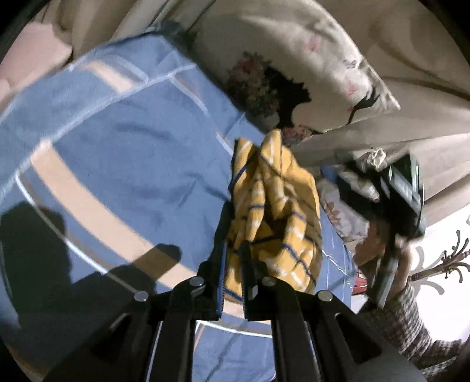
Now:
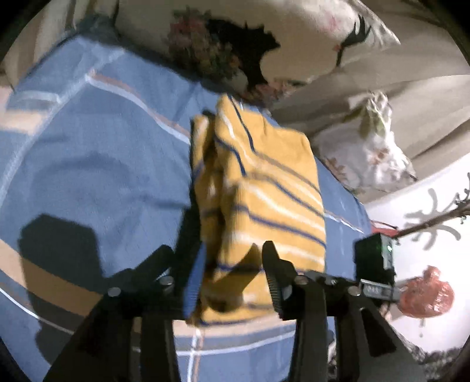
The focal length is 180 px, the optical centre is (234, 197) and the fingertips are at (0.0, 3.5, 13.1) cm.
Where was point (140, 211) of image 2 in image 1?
[194, 186]
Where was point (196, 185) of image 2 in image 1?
[237, 186]
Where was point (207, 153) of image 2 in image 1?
[245, 165]
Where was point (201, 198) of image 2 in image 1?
[238, 197]
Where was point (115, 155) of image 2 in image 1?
[182, 139]
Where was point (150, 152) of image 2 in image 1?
[207, 148]
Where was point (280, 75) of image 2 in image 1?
[304, 123]
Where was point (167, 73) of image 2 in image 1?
[223, 96]
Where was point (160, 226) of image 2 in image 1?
[206, 203]
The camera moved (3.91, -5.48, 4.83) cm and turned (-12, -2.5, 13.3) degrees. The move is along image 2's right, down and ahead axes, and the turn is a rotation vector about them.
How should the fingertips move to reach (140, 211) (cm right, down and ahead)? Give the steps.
In image 1: (194, 186)
Lens distortion: too large to triangulate
Depth ≈ 14.2 cm
Right of the camera ≈ -8.2 cm
Down from the camera ≈ 1.2 cm
From the fingertips = (right, down, depth) − fingertips = (-8.2, 1.2, 14.2) − (0.0, 3.5, 13.1) = (-8.2, -2.3, 1.1) cm
Between the fingers? no
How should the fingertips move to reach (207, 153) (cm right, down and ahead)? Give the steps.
In image 1: (245, 165)
Lens distortion: small
With the camera's turn undone = (245, 165) rotated by (12, 2.5, -13.3) degrees = (241, 121)
Shift in x = 241 − 207 = 34 px
Pixels from centre = 241 − 234 = 7 px
Depth = (focal length × move right − pixels from centre × move ahead) ÷ shift = (180 × 3.91 − 7 × 4.83) ÷ 34 = (703.8 − 33.81) ÷ 34 = 669.99 ÷ 34 = 19.7 cm
Right of the camera ≈ -3.1 cm
Down from the camera ≈ -4.9 cm
From the fingertips = (right, down, depth) − fingertips = (-3.1, -4.9, 19.7) − (0.0, 3.5, 13.1) = (-3.1, -8.4, 6.6) cm
Between the fingers? no
